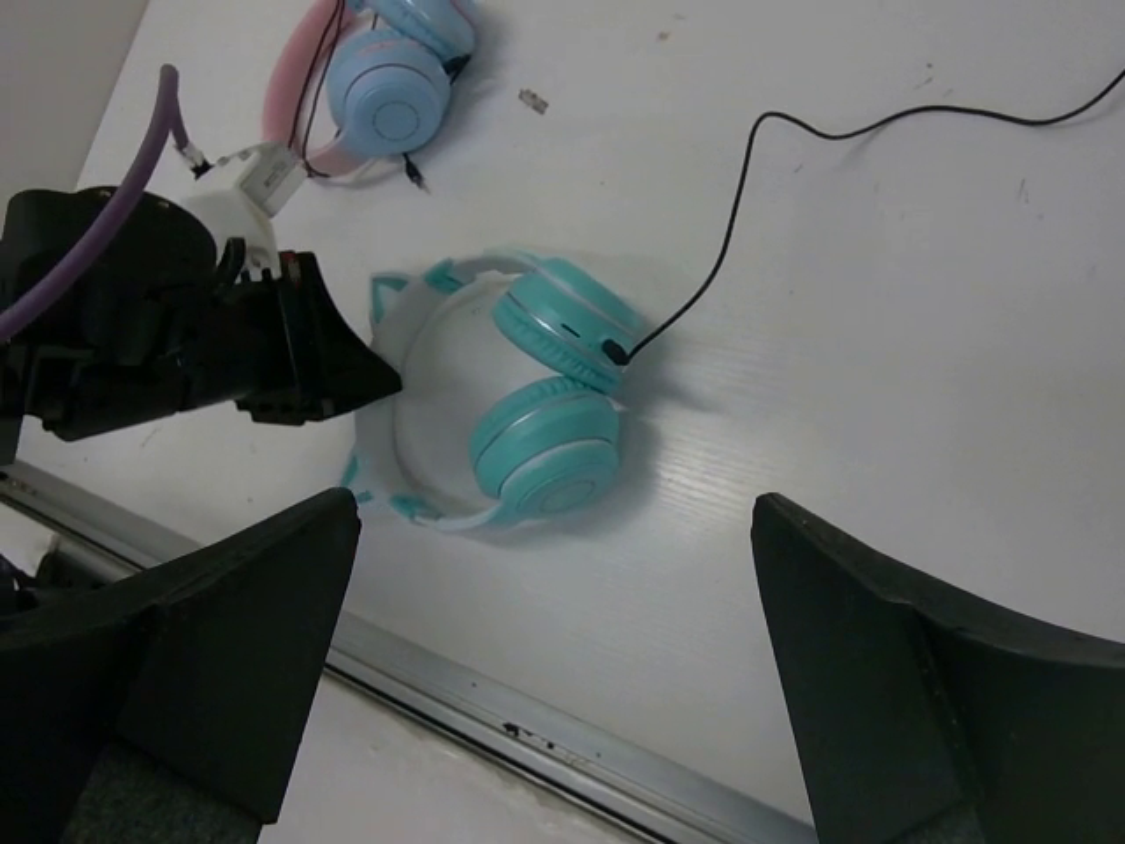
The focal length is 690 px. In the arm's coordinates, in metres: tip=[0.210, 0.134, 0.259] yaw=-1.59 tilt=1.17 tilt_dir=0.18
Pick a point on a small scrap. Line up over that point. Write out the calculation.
Small scrap: at (529, 97)
Spot straight below the gripper: (764, 561)
Error right in the image ≈ -0.144 m
Error up in the image ≈ 0.331 m
Image right, in the arm's axes = (cos(yaw), sin(yaw)) = (cos(-1.59), sin(-1.59)) = (-0.019, -1.000)
Image up, in the arm's axes = (-sin(yaw), cos(yaw)) = (1.000, -0.019)
Move = error right × image right + error up × image up = -0.144 × (-0.019, -1.000) + 0.331 × (1.000, -0.019) = (0.334, 0.138) m
Goal = tip + move = (0.210, 0.134) + (0.334, 0.138) = (0.544, 0.272) m
Length of the move = √(0.334² + 0.138²) = 0.361 m
Lined up to begin with (within 0.02 m)? 0.361 ≥ 0.02, so no
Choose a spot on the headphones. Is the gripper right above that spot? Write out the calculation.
Headphones: at (389, 80)
Spot straight below the gripper: (764, 561)
Error right in the image ≈ -0.215 m
Error up in the image ≈ 0.318 m
Image right, in the arm's axes = (cos(yaw), sin(yaw)) = (cos(-1.59), sin(-1.59)) = (-0.019, -1.000)
Image up, in the arm's axes = (-sin(yaw), cos(yaw)) = (1.000, -0.019)
Move = error right × image right + error up × image up = -0.215 × (-0.019, -1.000) + 0.318 × (1.000, -0.019) = (0.322, 0.209) m
Goal = tip + move = (0.210, 0.134) + (0.322, 0.209) = (0.532, 0.343) m
Length of the move = √(0.322² + 0.209²) = 0.384 m
Lined up (within 0.02 m)? 0.384 ≥ 0.02, so no
